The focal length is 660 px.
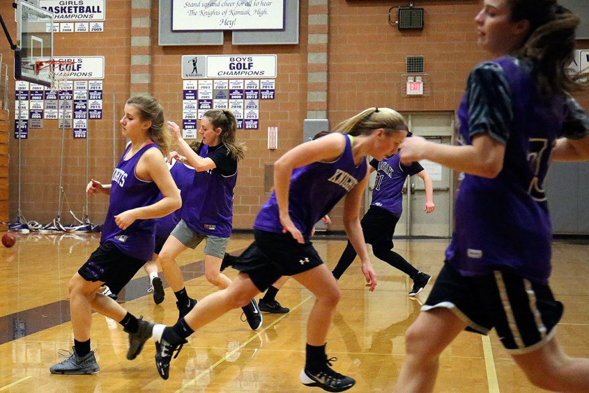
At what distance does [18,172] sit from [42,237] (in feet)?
8.65

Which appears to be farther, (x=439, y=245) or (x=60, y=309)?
(x=439, y=245)

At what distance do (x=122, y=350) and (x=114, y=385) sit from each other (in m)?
0.76

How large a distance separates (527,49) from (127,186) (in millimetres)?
2357

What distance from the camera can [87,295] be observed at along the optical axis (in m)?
3.61

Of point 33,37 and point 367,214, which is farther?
point 33,37

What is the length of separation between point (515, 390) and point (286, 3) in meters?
11.3

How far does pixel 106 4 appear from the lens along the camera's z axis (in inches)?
555

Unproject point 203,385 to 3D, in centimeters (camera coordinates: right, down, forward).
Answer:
(-48, 99, 348)

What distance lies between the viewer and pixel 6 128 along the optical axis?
13.5 metres

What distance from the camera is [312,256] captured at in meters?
3.21

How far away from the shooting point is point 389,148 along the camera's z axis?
3.21 metres

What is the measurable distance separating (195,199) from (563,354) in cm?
348

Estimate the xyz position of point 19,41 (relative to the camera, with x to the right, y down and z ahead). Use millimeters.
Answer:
(-4683, -2638, 11250)

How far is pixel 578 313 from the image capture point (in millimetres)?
5688

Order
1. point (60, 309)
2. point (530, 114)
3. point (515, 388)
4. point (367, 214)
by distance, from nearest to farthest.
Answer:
1. point (530, 114)
2. point (515, 388)
3. point (60, 309)
4. point (367, 214)

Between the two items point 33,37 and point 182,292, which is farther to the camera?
point 33,37

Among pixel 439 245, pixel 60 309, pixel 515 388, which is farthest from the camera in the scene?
pixel 439 245

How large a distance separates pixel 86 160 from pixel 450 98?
302 inches

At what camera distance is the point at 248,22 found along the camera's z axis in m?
13.6

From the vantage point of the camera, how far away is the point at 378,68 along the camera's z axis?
1340 cm

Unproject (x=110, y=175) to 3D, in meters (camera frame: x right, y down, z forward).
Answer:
(-3.92, -0.45, 14.12)

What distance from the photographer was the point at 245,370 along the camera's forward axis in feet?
12.5
